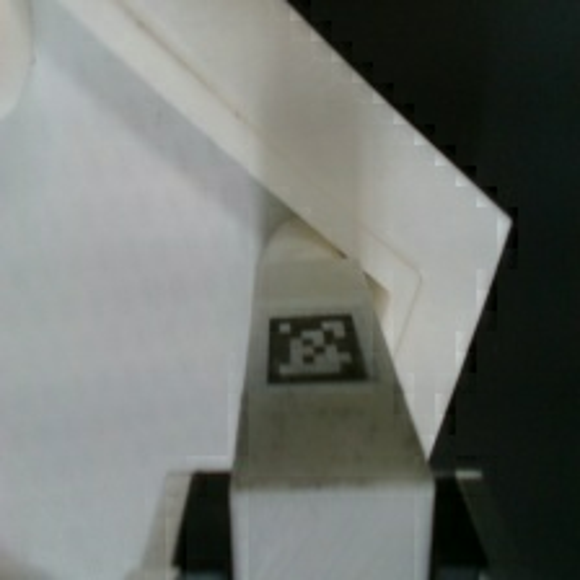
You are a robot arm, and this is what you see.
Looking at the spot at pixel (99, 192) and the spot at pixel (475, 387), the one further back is the spot at pixel (475, 387).
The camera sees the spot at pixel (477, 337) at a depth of 16 cm.
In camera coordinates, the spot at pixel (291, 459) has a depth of 6 cm.
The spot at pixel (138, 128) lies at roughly 14 cm from the camera.
